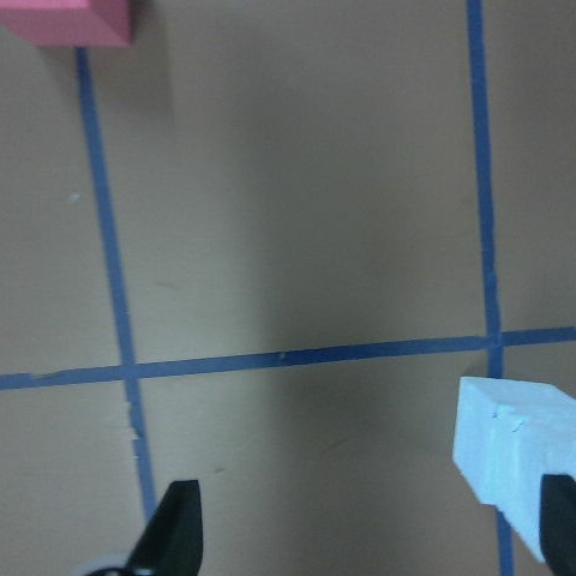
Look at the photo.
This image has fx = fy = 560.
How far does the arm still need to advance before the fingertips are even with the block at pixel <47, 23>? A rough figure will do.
The block at pixel <47, 23>: 6 in.
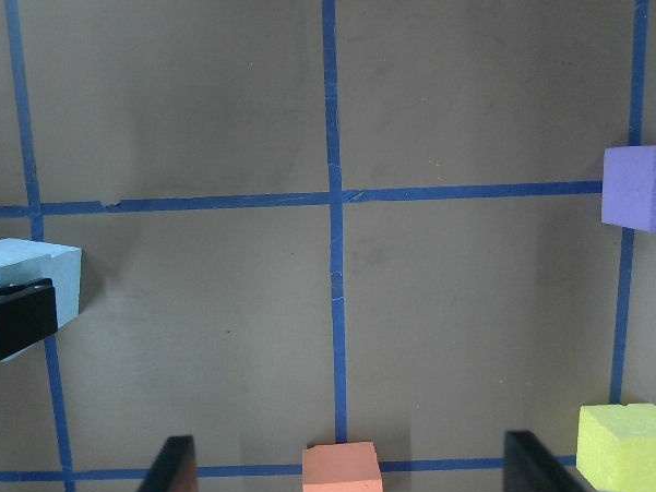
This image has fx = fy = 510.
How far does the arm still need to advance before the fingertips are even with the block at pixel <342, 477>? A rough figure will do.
The block at pixel <342, 477>: 9 in.
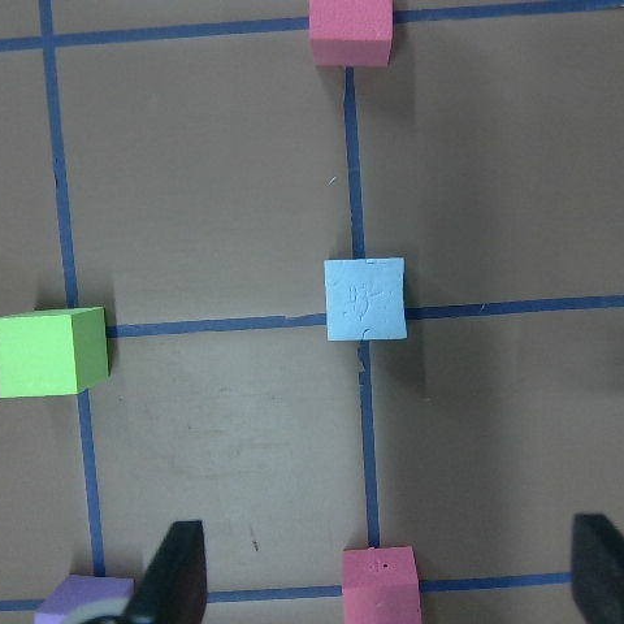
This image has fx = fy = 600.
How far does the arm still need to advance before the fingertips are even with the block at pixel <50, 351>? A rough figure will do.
The block at pixel <50, 351>: 11 in.
